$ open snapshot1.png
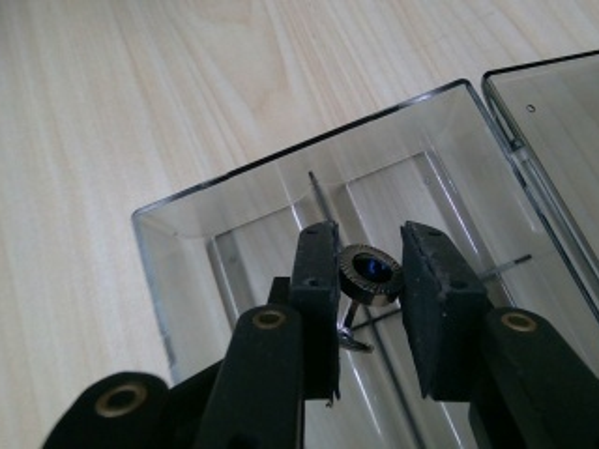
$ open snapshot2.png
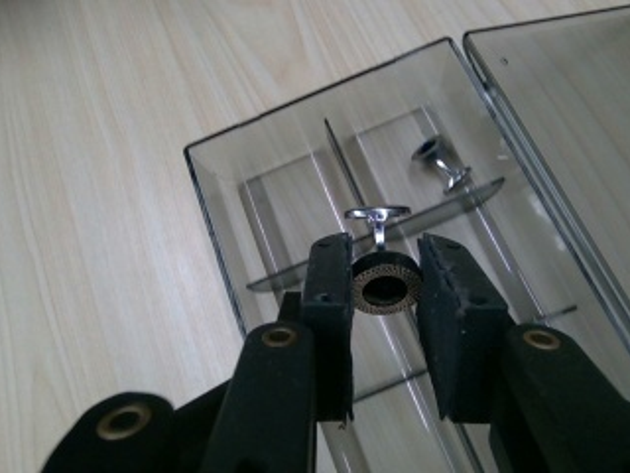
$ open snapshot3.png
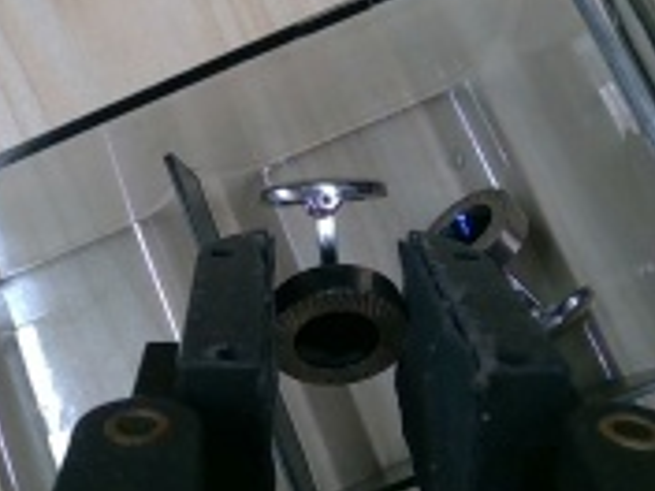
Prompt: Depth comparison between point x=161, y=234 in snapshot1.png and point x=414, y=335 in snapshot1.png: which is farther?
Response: point x=161, y=234 in snapshot1.png

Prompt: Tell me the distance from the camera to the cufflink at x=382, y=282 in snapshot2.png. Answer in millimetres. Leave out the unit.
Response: 109

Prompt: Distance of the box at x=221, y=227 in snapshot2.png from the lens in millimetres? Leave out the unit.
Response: 190

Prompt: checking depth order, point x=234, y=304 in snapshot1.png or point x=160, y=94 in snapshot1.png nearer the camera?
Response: point x=234, y=304 in snapshot1.png

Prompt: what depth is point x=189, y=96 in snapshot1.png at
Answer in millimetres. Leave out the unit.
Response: 204

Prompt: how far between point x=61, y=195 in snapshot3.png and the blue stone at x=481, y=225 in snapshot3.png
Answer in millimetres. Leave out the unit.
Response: 70

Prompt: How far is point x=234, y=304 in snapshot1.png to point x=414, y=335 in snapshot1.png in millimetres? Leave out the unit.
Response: 101

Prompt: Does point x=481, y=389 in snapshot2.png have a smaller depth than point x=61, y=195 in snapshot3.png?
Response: yes

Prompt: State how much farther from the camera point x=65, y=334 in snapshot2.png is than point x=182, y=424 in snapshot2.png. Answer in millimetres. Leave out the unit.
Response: 158

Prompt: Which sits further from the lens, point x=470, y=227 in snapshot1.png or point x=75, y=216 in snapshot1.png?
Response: point x=75, y=216 in snapshot1.png

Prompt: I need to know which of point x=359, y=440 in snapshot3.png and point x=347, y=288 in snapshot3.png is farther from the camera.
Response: point x=359, y=440 in snapshot3.png

